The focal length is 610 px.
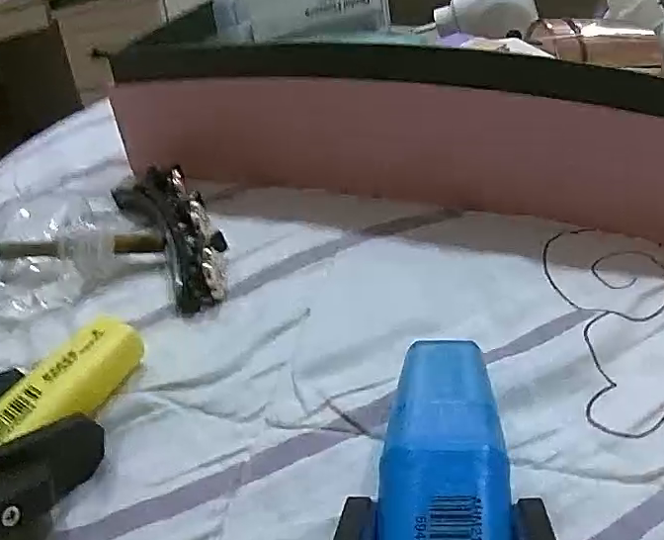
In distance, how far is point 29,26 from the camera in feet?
3.776

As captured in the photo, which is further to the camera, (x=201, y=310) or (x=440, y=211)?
(x=440, y=211)

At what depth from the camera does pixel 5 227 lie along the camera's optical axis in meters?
0.226

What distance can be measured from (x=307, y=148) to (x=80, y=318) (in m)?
0.102

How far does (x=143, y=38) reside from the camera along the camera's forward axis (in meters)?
0.257

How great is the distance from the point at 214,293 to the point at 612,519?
12.9 cm

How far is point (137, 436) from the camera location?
149 mm

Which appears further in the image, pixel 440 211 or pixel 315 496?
pixel 440 211

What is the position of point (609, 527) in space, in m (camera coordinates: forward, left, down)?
(0.111, -0.058, 0.054)

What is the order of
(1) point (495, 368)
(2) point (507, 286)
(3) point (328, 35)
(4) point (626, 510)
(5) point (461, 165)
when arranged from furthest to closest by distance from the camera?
(3) point (328, 35) → (5) point (461, 165) → (2) point (507, 286) → (1) point (495, 368) → (4) point (626, 510)

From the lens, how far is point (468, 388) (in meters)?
0.123

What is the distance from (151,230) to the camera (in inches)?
8.82

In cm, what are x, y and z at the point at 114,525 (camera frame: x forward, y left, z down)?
(12.8, 5.3, 5.7)

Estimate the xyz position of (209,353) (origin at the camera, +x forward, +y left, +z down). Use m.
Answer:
(0.170, 0.035, 0.023)

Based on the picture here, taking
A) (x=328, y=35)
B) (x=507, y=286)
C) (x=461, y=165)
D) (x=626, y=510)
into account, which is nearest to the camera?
(x=626, y=510)

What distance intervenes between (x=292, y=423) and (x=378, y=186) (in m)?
0.106

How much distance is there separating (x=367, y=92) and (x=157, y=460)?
0.440 ft

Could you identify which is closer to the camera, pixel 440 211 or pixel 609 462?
pixel 609 462

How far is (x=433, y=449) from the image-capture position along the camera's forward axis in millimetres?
110

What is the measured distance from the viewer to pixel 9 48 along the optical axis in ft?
6.492

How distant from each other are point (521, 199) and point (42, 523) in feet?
0.580

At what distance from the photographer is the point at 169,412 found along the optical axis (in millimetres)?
154

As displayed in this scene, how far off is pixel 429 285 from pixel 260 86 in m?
0.099
